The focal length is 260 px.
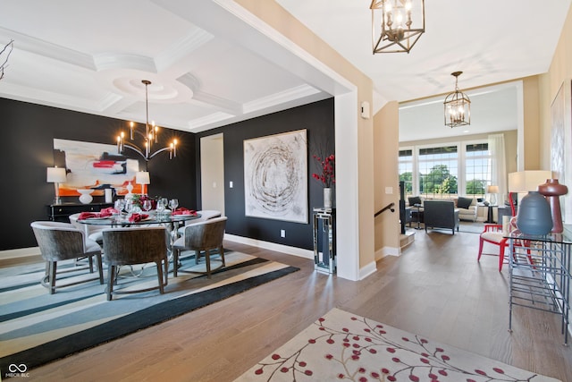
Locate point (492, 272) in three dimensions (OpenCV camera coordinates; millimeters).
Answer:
(2789, 1097, 3496)

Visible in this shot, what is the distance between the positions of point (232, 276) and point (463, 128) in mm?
8442

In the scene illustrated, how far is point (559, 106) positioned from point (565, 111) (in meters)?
0.37

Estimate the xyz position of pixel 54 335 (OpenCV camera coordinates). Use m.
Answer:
(-1.85, 1.16, 2.07)

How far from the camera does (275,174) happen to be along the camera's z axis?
4.72 meters

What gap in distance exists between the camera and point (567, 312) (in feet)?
6.57

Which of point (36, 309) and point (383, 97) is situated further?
point (383, 97)

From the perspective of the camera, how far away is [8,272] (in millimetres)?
3545

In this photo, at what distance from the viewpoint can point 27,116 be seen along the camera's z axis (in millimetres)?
4387

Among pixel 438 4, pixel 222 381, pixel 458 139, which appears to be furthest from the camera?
pixel 458 139

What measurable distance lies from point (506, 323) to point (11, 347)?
394cm

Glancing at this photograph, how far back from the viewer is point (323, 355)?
1.83 meters

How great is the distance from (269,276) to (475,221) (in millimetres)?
7985

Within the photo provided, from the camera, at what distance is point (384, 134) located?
14.7 feet

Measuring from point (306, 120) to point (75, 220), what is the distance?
3579 mm

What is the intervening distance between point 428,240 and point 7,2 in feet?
22.8

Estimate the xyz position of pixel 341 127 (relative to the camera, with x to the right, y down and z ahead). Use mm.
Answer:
(711, -807, 3299)

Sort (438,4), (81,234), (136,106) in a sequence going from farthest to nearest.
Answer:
(136,106) → (81,234) → (438,4)

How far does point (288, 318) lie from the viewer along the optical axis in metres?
2.37

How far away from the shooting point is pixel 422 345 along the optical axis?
1929 millimetres

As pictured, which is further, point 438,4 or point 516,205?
point 516,205

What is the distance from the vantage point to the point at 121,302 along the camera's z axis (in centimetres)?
265

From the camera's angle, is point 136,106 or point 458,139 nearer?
point 136,106
